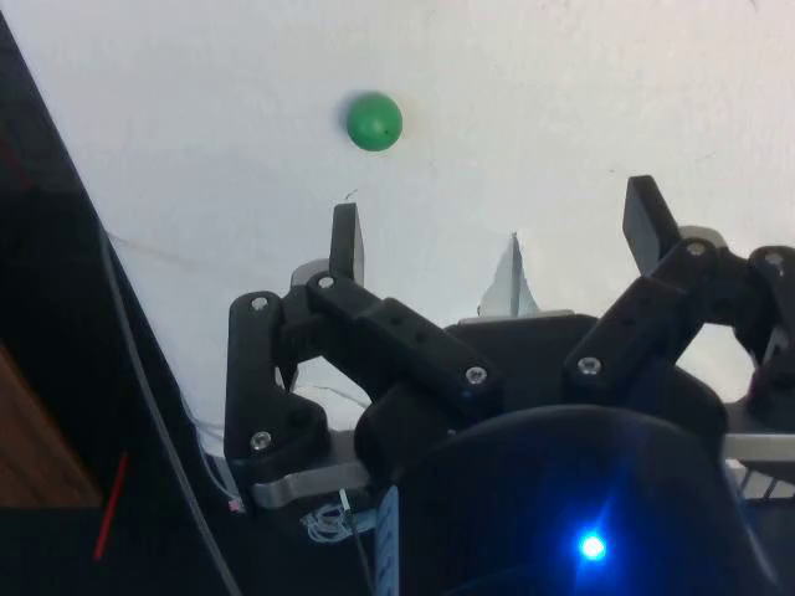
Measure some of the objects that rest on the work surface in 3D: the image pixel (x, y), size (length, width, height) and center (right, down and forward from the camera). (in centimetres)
- green ball: [374, 122], [4.0, 3.4, 3.8], [-1.7, -14.0, 58.9] cm

